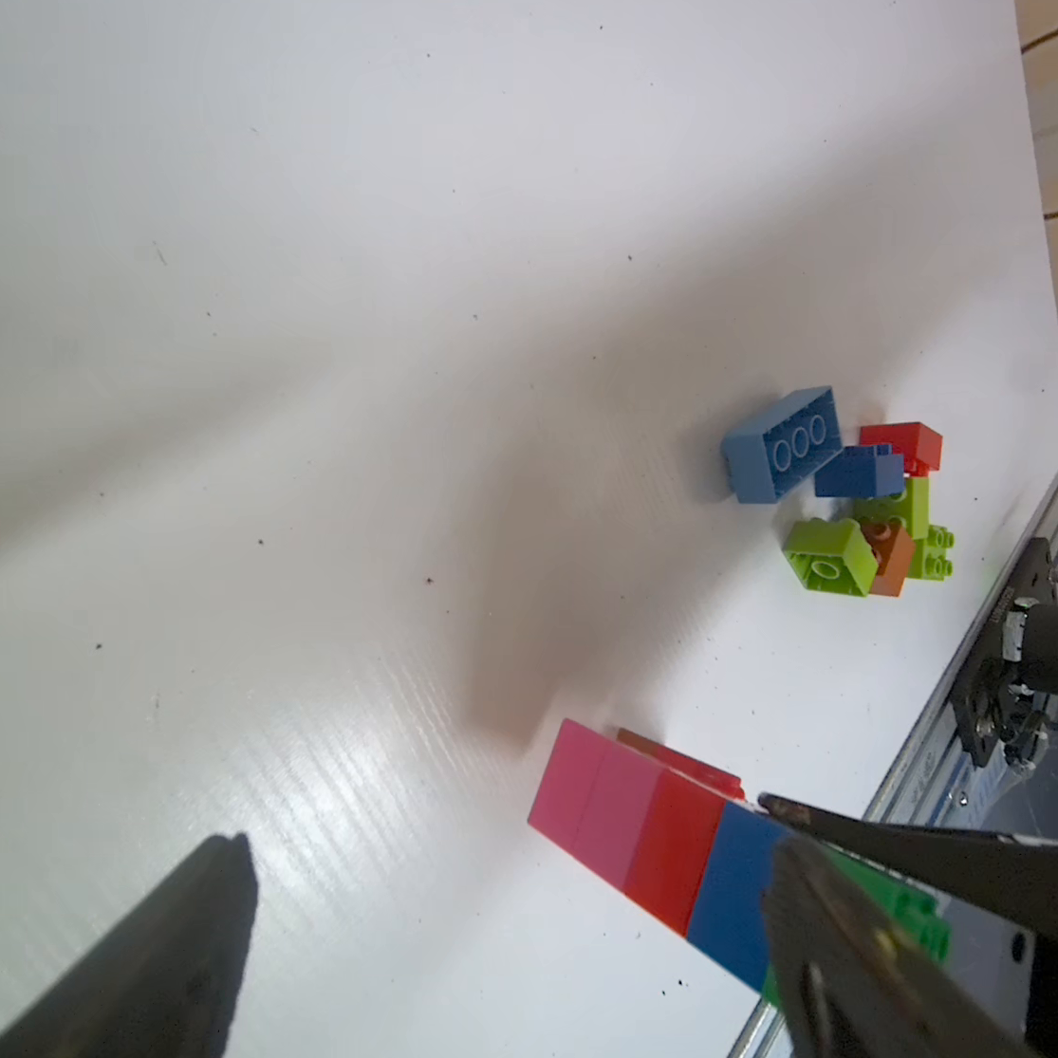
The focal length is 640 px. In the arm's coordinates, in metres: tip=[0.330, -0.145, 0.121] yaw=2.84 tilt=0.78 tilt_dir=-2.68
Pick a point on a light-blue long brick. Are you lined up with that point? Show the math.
Light-blue long brick: pixel (781, 447)
Where the gripper would land, going straight down: (292, 711)
Error right in the picture: about 0.210 m
Error up in the picture: about 0.083 m
Picture right, in the arm's axes = (cos(yaw), sin(yaw)) = (cos(2.84), sin(2.84)) = (-0.955, 0.297)
Picture up, in the arm's axes = (-sin(yaw), cos(yaw)) = (-0.297, -0.955)
Move = error right * picture right + error up * picture up = 0.210 * (-0.955, 0.297) + 0.083 * (-0.297, -0.955) = (-0.225, -0.017) m
New position = tip + move = (0.330, -0.145) + (-0.225, -0.017) = (0.105, -0.162) m
Distance to move = sqrt((-0.225)^2 + (-0.017)^2) = 0.226 m
Lined up (within 0.02 m)? 0.226 >= 0.02, so no
